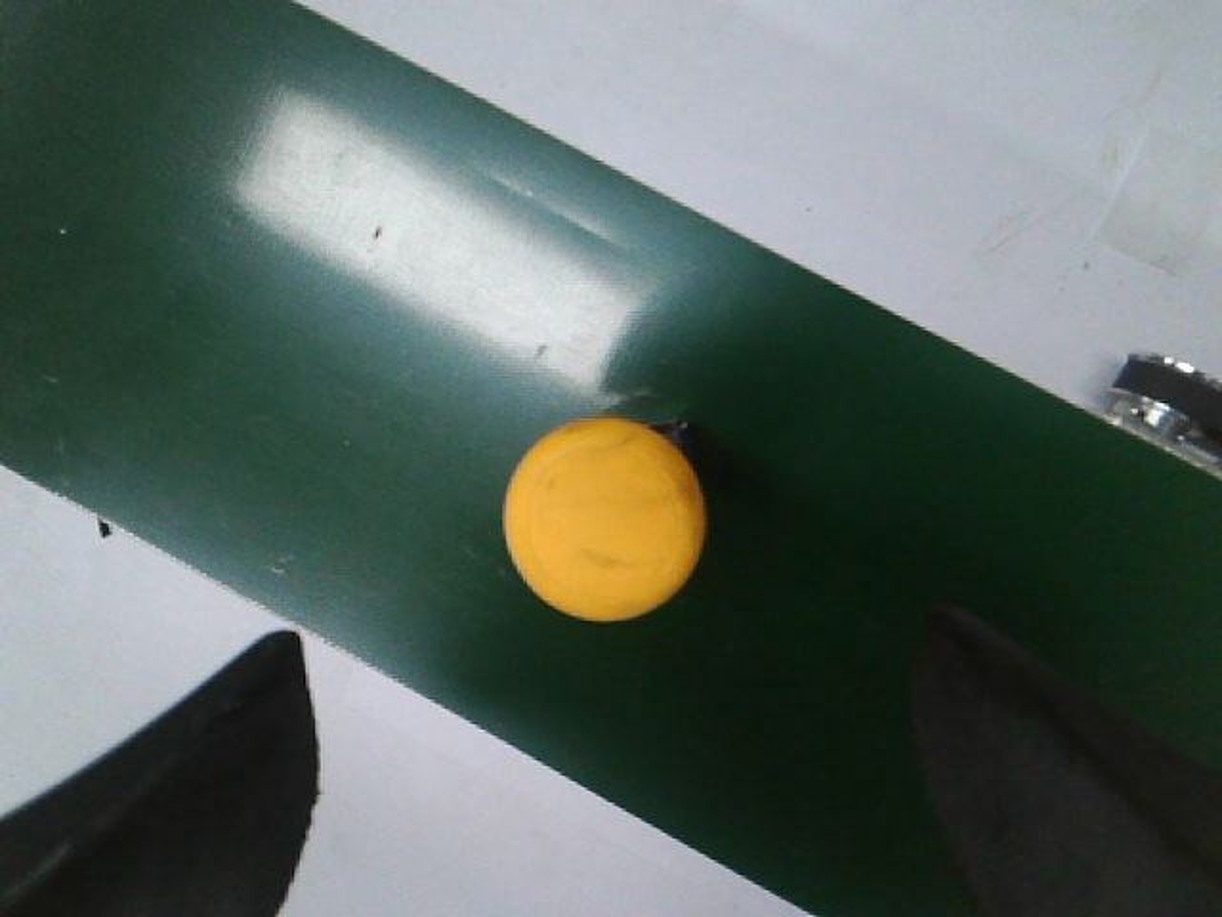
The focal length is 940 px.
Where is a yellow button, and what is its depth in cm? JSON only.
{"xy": [604, 505], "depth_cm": 15.2}
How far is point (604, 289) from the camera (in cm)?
24.3
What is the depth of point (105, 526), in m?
0.337
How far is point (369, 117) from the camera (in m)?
0.246
